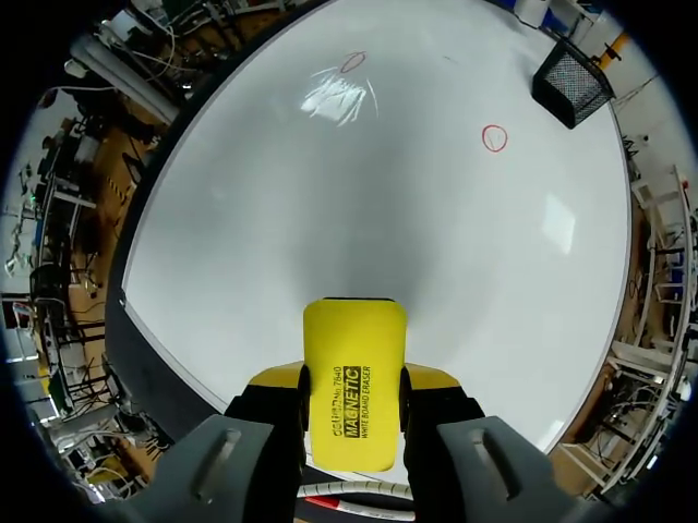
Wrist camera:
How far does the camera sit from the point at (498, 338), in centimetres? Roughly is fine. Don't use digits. Fifteen centimetres.
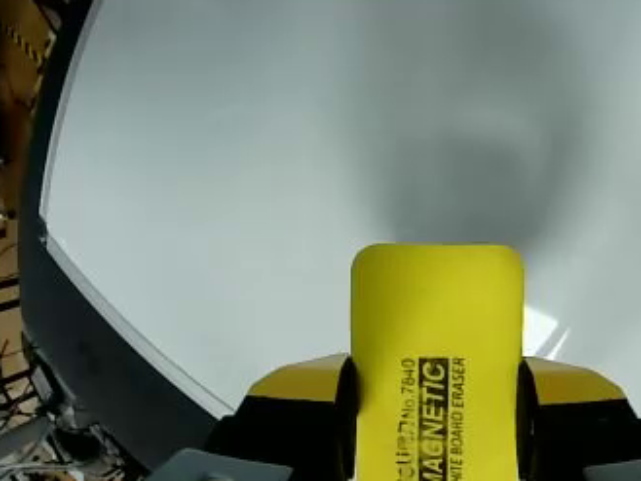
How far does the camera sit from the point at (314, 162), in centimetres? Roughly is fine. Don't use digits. Nineteen centimetres.
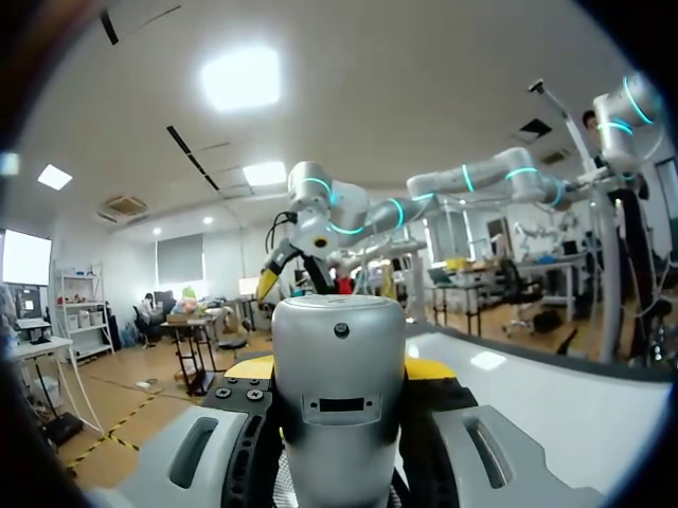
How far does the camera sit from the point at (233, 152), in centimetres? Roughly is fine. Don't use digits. Two hundred thirty-one centimetres.
